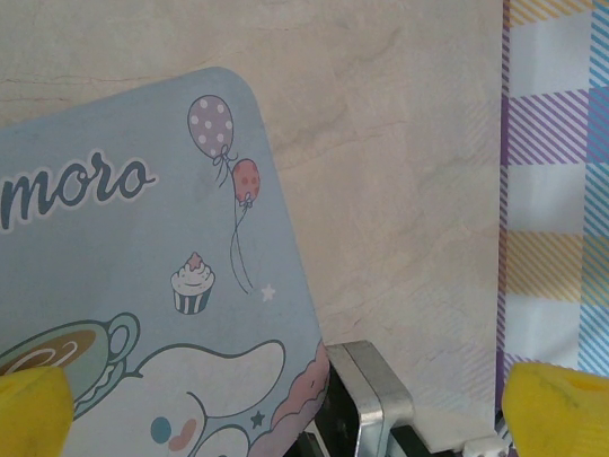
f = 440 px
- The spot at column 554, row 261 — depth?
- Roughly 58.4 centimetres.
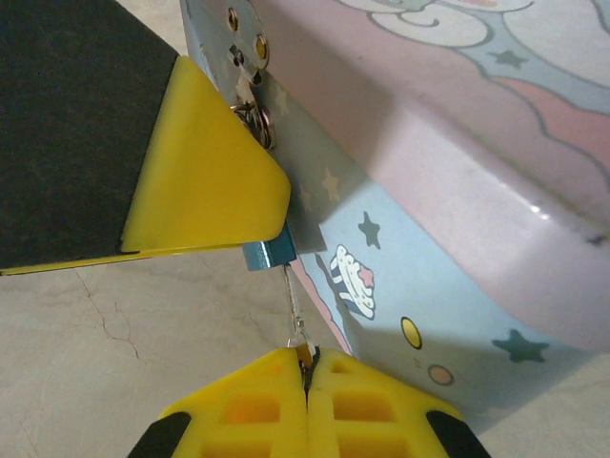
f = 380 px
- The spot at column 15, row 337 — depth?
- Roughly 19.3 centimetres.
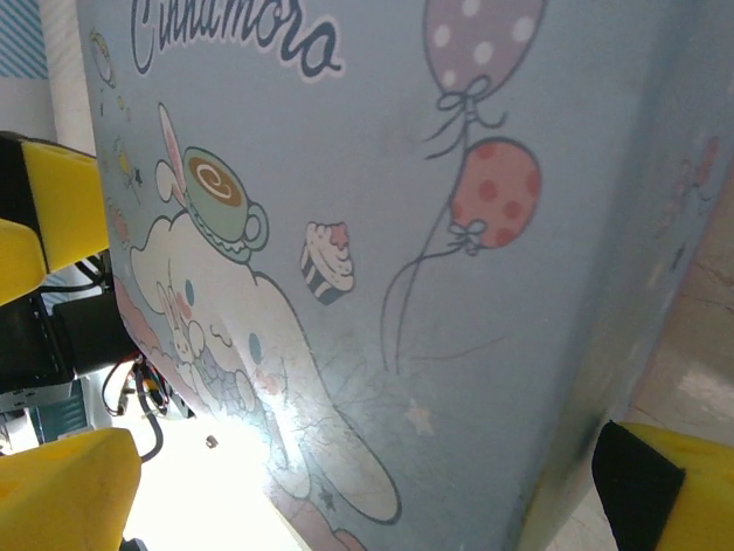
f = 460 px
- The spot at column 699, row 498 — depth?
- Roughly 6.7 centimetres.
